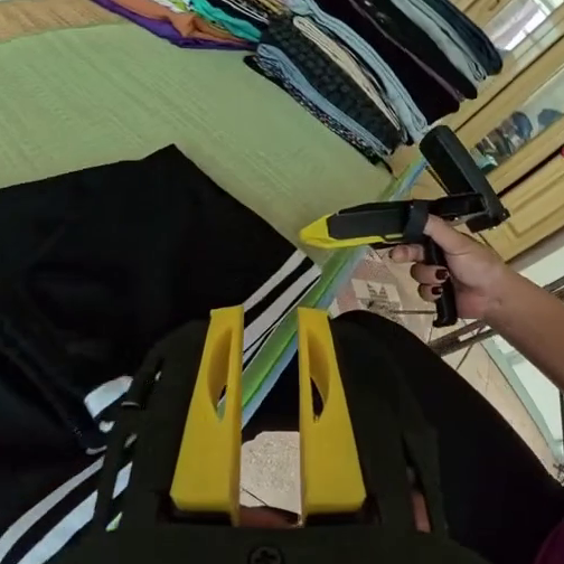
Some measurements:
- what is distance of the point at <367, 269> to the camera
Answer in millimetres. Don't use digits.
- One thousand six hundred seventy-nine millimetres
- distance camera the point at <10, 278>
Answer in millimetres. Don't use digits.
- Two hundred thirty-one millimetres
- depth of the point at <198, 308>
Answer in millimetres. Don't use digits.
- Three hundred twenty millimetres
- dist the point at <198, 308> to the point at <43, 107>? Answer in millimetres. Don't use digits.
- Four hundred eighteen millimetres
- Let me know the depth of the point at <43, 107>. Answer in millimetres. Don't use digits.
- Three hundred sixty-eight millimetres
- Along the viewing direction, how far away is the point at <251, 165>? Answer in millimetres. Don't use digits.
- Five hundred twenty-eight millimetres
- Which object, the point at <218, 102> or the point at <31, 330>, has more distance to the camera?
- The point at <218, 102>
